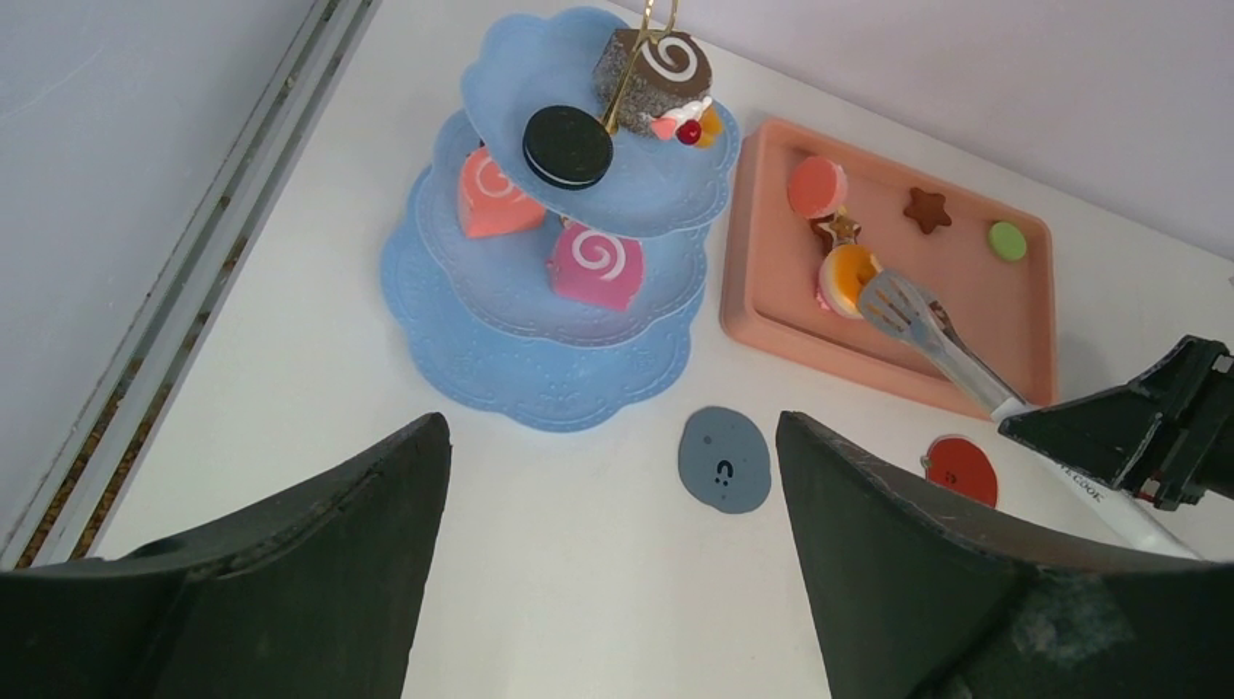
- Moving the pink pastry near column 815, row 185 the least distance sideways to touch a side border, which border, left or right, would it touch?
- Right.
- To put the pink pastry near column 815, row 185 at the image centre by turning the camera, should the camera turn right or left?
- Right.
